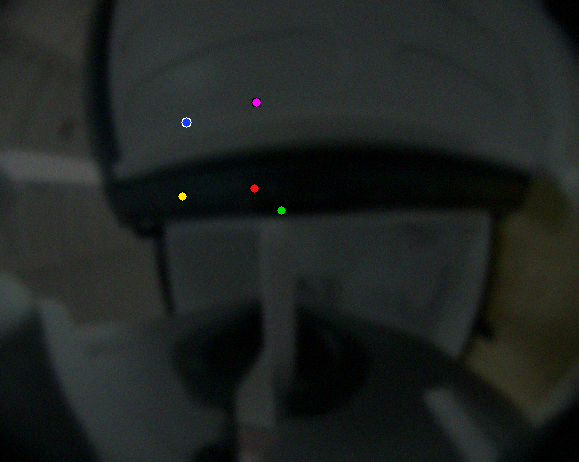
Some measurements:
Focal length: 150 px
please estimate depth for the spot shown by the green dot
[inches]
I'd say 3.2 inches.
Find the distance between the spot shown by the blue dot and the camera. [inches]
Estimated at 2.2 inches.
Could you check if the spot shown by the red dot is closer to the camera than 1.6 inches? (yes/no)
no
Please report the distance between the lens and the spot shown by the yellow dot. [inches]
That's 2.8 inches.
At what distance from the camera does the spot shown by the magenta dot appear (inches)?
Looks like 2.2 inches.
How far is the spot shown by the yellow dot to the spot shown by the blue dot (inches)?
roughly 1.6 inches
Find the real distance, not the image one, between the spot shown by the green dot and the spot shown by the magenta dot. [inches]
Straight line: 2.2 inches.
